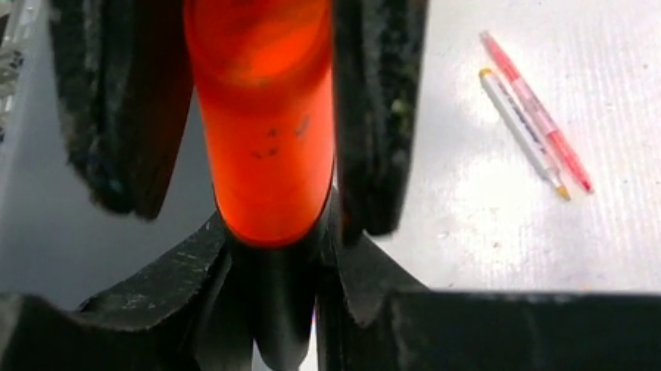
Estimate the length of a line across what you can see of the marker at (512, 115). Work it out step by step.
Real size ≈ 11.3 cm
Edge pixels: (484, 70), (566, 199)
Apparent size = √((566 - 484)² + (199 - 70)²) = 153 px
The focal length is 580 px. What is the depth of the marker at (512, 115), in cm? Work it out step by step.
Depth = focal length × real size / apparent size = 580 × 11.3 / 153 = 42.8 cm
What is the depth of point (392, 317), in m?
0.034
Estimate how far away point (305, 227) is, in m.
0.095
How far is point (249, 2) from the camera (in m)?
0.069
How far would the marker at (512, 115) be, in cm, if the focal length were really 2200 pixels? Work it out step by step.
Depth = focal length × real size / apparent size = 2200 × 11.3 / 153 = 162.5 cm
